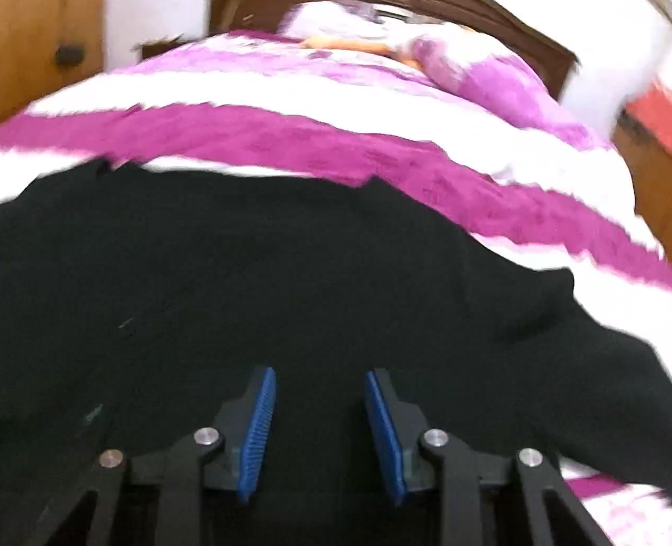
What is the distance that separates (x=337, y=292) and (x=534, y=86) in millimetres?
814

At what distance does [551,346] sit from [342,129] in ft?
1.07

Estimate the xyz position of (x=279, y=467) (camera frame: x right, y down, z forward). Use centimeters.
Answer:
(-2.1, 7.6, 10.9)

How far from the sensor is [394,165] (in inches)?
12.12

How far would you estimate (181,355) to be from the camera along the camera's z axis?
0.14 m

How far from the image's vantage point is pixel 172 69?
691 millimetres

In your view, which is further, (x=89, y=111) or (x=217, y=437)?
(x=89, y=111)

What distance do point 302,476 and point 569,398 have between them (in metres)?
0.15

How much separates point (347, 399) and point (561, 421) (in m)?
0.12

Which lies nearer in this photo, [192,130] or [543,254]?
[543,254]

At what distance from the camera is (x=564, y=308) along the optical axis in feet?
0.62

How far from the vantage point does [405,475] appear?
6.6 cm

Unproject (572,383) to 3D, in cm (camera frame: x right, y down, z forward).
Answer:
(14.4, 6.3, 14.7)

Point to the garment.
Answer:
(225, 276)

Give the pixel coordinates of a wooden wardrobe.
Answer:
(16,39)

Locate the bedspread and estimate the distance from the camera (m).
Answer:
(277, 143), 0.308 m

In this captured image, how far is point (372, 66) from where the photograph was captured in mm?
859

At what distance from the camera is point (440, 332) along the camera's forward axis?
16.8 centimetres

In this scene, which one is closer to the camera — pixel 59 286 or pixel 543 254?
pixel 59 286

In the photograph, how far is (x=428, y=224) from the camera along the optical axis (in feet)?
0.74
